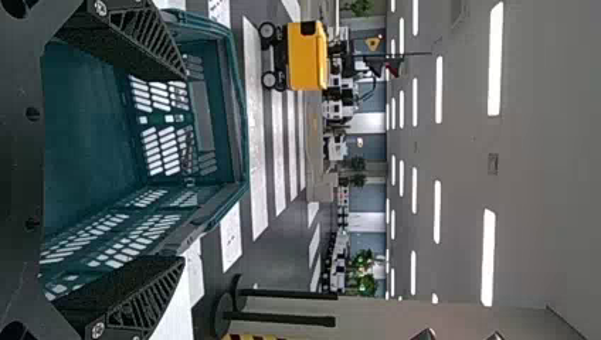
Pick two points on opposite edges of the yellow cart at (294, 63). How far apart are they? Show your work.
True size ≈ 70.6 cm
Opposite edges: (293, 23), (295, 90)
Size in the image = √((295 − 293)² + (90 − 23)²) = 67 px
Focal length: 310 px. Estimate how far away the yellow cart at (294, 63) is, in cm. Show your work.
Distance = focal length × true size ÷ size in the image = 310 × 70.6 ÷ 67 = 326.7 cm
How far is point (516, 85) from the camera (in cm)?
313.8
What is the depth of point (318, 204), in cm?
848.6
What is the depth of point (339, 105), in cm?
887.3
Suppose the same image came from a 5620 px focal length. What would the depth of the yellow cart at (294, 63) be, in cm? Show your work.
Distance = focal length × true size ÷ size in the image = 5620 × 70.6 ÷ 67 = 5922.0 cm
